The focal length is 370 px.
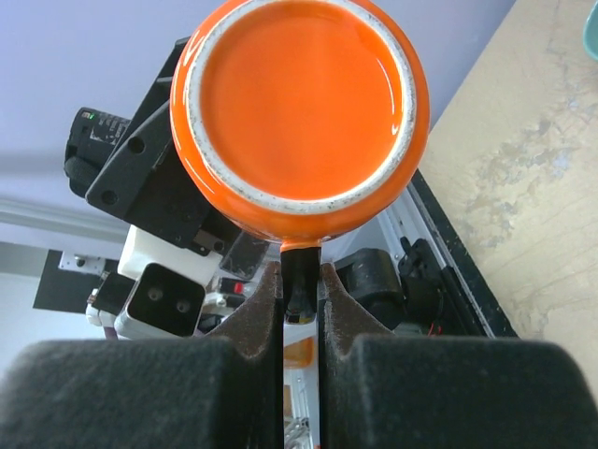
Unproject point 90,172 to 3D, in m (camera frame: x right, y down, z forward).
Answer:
(-0.151, -0.040, 0.255)

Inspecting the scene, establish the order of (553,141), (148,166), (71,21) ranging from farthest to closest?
(71,21), (553,141), (148,166)

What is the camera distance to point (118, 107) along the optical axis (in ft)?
1.87

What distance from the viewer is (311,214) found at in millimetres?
111

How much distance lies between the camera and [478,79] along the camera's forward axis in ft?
1.71

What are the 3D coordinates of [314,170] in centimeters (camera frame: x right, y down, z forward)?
(0.3, -1.8, 11.2)

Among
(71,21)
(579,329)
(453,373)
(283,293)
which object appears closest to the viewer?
(453,373)

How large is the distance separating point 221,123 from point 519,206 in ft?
1.34

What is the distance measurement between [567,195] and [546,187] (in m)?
0.03

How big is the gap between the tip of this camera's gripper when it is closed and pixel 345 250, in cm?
68.9

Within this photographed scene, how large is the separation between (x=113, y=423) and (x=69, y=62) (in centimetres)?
63.7

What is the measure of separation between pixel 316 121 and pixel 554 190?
373 millimetres

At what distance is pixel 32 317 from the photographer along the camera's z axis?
5.622ft

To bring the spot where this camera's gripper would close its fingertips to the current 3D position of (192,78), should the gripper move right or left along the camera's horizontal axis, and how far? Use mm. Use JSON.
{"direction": "left", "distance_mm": 32}

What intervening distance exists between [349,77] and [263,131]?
32 mm

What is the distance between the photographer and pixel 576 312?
1.108ft

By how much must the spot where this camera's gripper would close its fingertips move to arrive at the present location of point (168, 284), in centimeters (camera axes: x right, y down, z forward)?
(-8.3, 1.8, 7.6)

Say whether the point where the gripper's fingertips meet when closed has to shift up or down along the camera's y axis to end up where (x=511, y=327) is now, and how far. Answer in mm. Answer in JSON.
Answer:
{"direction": "down", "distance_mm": 92}

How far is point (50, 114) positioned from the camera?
22.55 inches

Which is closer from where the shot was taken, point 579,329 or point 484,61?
point 579,329

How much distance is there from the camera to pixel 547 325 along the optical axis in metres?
0.36

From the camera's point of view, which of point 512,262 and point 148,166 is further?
point 512,262

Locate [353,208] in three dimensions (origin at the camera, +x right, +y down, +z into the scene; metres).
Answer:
(0.015, -0.006, 0.112)

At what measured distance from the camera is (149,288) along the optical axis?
0.715 feet

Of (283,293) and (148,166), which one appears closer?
(283,293)

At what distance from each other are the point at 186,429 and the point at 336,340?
0.146ft

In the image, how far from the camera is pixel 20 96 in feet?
1.80
